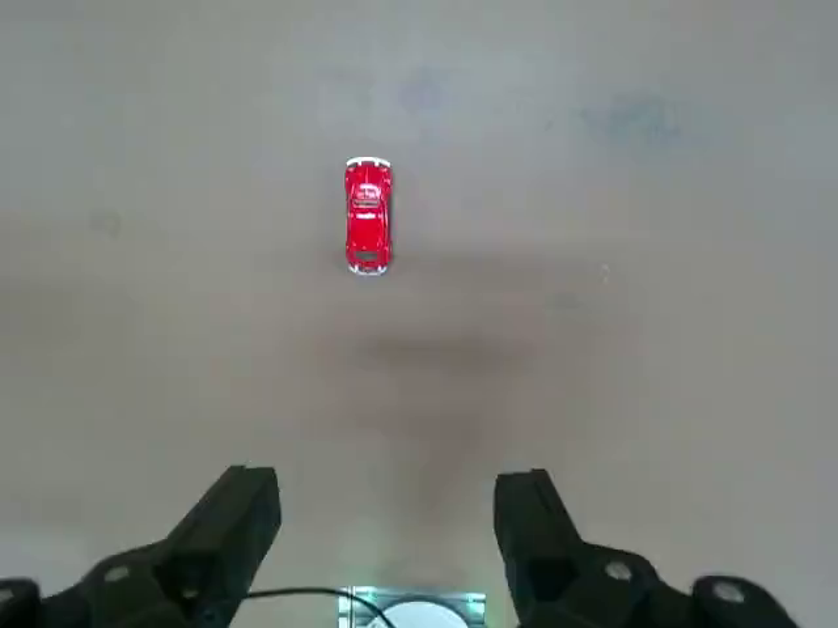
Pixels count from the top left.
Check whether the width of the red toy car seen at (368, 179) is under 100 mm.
yes
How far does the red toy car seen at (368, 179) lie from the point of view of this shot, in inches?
19.4
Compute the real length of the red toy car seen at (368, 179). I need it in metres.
0.117
